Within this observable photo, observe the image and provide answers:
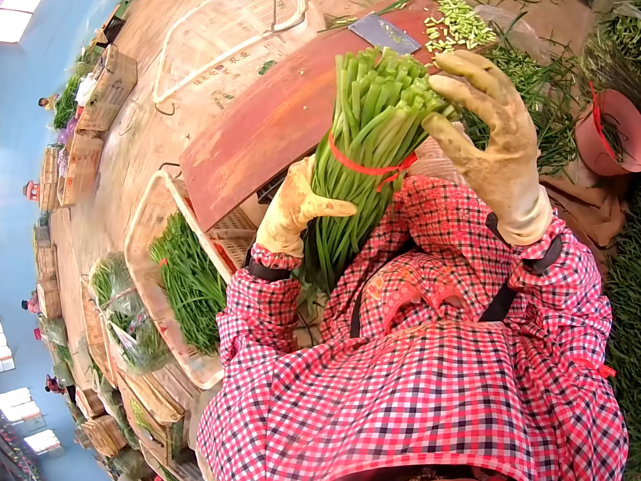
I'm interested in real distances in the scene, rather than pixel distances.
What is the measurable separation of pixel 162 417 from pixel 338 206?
1.469 m

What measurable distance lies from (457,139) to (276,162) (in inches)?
19.21

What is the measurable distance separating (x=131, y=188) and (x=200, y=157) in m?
1.239

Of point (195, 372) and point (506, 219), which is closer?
point (506, 219)

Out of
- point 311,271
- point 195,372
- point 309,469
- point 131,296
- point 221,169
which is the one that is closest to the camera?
point 309,469

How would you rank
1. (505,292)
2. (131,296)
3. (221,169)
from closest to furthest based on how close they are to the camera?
(505,292) → (221,169) → (131,296)

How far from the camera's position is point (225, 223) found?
88.8cm

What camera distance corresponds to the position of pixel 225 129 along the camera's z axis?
673 mm

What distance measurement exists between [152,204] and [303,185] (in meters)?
0.859

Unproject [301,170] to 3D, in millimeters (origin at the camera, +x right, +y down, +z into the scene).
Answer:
(-25, -91, 347)

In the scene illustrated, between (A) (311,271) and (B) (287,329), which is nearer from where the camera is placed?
(B) (287,329)

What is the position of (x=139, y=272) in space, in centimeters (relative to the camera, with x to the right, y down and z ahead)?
(-78.9, 13.8, 98.4)

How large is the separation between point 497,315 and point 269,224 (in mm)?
348

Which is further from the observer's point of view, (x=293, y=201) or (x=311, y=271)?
(x=311, y=271)

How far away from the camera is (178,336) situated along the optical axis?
0.897 metres

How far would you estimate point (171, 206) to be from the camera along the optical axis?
0.982 m

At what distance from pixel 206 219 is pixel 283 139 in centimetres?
31.9

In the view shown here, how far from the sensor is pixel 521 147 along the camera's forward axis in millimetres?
148

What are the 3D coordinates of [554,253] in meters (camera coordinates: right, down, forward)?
(0.230, 0.014, 0.194)

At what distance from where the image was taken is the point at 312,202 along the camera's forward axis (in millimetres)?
333

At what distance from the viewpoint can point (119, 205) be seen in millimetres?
1575

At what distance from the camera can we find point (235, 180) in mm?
666

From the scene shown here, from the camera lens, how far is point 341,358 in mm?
307
